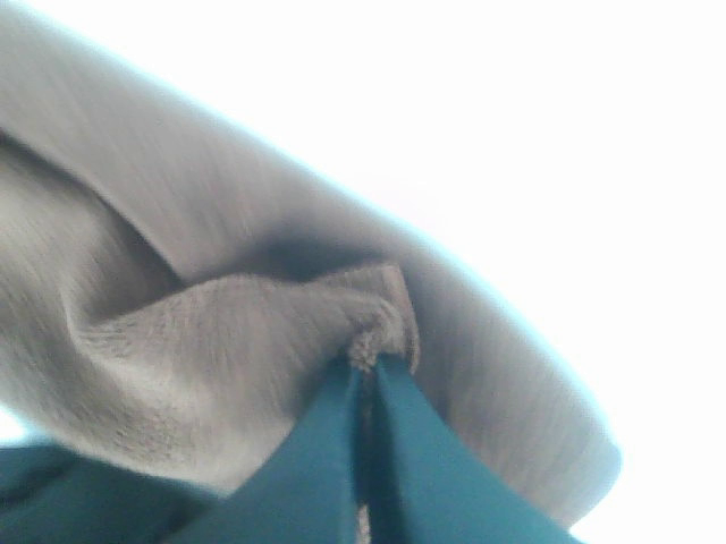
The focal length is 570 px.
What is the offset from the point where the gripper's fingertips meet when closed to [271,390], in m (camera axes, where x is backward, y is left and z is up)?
(-0.008, 0.021, 0.000)

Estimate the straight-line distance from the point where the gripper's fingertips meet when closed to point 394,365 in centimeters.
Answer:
1.4

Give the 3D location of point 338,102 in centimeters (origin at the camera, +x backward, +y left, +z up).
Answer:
(-12.5, 0.5, 3.3)

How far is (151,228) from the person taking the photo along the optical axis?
12.7 centimetres

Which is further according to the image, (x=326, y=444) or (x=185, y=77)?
(x=185, y=77)

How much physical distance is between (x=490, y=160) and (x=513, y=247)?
2.2cm

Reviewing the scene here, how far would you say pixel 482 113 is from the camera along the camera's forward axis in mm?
121

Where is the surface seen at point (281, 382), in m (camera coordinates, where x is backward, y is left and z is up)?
(-0.127, 0.018, -0.029)

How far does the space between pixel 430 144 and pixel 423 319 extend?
4.0cm

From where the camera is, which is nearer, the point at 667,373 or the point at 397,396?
the point at 397,396

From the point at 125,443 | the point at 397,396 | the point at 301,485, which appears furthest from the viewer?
the point at 125,443

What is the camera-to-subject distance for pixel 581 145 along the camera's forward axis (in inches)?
4.73

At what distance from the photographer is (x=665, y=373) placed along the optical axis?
5.62 inches

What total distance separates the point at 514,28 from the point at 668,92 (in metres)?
0.033

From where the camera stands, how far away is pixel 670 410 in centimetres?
14.8

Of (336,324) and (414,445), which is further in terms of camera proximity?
(336,324)

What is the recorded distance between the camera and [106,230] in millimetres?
130

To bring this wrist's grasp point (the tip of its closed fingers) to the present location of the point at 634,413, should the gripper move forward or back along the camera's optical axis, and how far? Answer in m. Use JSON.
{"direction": "forward", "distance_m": 0.029}

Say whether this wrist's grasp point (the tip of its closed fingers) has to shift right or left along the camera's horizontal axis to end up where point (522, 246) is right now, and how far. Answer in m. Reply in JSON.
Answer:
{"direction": "right", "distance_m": 0.037}

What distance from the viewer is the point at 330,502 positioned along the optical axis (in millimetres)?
68

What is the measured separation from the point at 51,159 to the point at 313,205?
5.8 cm

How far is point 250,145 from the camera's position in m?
0.127

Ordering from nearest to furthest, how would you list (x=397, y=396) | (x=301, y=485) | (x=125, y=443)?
(x=301, y=485) → (x=397, y=396) → (x=125, y=443)

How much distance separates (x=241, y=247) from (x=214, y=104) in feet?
0.106

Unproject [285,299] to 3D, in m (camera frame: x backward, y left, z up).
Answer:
(-0.124, 0.017, -0.010)

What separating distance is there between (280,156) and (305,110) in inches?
0.46

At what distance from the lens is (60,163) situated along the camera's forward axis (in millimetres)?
125
